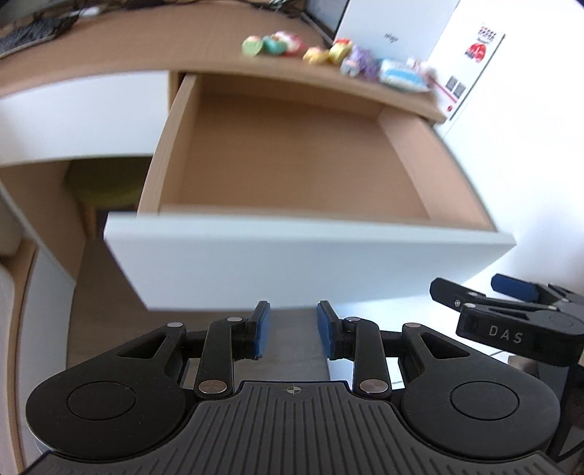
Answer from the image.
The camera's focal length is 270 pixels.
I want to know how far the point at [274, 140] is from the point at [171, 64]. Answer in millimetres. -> Approx. 214 mm
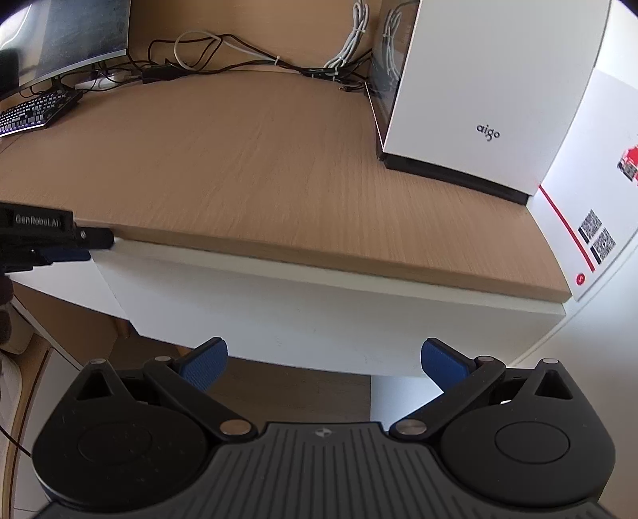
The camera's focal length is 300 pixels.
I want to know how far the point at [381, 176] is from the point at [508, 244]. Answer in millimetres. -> Approx. 146 mm
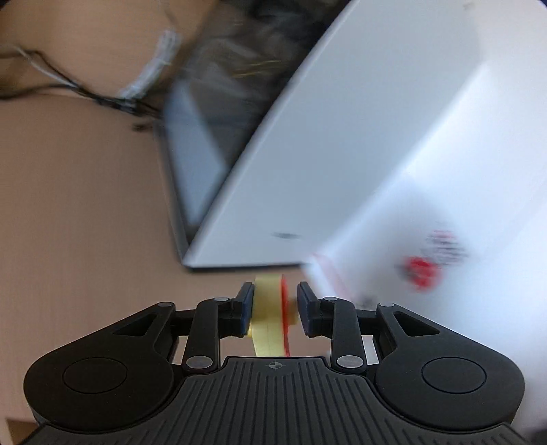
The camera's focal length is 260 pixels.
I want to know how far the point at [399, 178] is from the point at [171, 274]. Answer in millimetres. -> Approx. 298 mm
